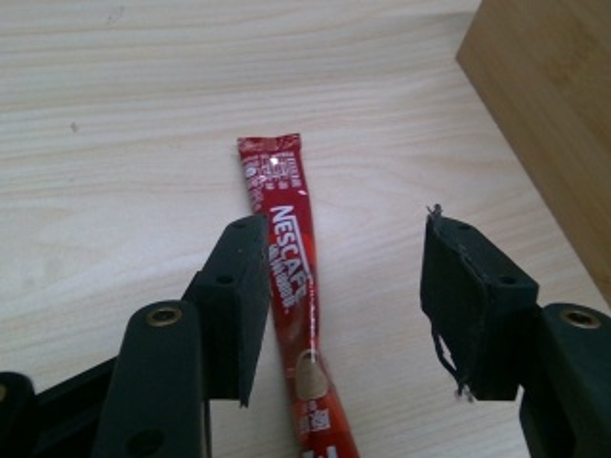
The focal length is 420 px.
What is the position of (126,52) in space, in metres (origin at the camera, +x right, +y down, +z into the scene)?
(-0.089, -0.088, 0.208)

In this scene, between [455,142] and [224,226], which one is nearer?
[224,226]

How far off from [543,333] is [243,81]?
0.18m

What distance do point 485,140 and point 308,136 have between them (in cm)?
8.7

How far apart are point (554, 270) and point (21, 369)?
19.5 centimetres

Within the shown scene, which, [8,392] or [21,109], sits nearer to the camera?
[8,392]

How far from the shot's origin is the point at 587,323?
0.07 meters

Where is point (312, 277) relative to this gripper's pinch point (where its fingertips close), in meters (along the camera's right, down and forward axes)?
(-0.009, 0.009, 0.025)

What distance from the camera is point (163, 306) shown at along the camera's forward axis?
0.239 ft

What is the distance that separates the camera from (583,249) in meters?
0.17

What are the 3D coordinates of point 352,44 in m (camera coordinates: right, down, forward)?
(0.026, -0.101, 0.227)

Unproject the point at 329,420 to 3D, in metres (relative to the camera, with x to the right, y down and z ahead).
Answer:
(0.007, 0.052, 0.113)

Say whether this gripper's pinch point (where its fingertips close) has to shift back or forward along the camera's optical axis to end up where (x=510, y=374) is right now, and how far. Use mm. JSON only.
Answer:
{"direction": "back", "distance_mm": 36}

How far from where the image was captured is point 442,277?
0.09 m

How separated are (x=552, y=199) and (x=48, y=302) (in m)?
0.20

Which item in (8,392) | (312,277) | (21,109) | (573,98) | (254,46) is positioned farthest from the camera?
(254,46)

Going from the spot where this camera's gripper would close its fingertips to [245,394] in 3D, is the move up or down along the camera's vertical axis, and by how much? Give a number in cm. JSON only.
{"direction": "down", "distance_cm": 2.5}

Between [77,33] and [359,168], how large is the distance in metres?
0.16

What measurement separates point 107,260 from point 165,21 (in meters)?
0.14

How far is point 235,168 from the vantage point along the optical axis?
17.7 centimetres

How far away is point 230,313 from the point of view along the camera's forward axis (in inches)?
2.96

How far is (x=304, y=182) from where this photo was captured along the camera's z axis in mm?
165

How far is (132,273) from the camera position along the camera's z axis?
14.9 centimetres

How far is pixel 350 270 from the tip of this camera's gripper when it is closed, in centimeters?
4.5

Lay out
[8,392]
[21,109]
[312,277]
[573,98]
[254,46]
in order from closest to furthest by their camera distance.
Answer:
[8,392], [312,277], [573,98], [21,109], [254,46]

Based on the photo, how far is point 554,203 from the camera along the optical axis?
17.6 centimetres

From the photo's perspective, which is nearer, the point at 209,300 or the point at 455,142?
the point at 209,300
